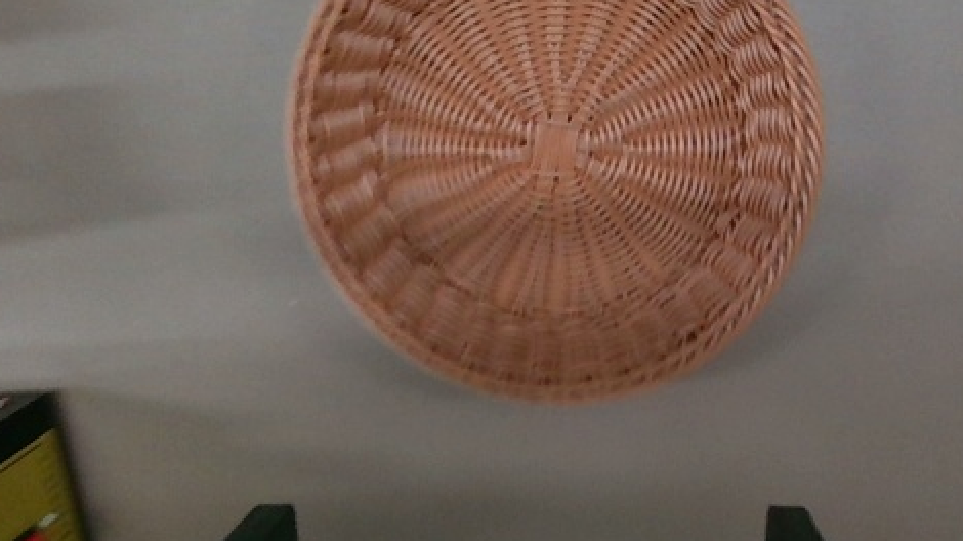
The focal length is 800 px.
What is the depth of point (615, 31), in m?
0.458
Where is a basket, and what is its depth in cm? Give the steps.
Position in the image: (554, 121)
Opposite edges: (289, 133), (820, 133)
Apparent size = 820 - 289 = 531 px
Real size ≈ 28.9 cm
Distance from the camera = focal length × real size / apparent size = 800 × 28.9 / 531 = 43.5 cm
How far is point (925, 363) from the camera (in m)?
0.526
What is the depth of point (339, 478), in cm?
54.7
